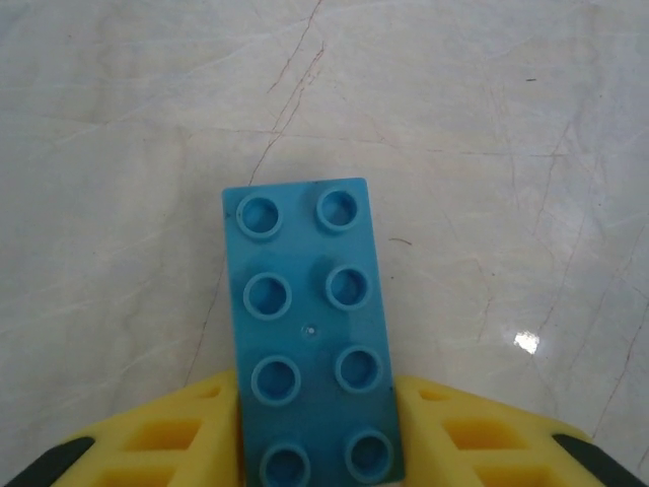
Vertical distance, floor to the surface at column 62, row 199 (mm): 0
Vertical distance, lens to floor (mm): 102
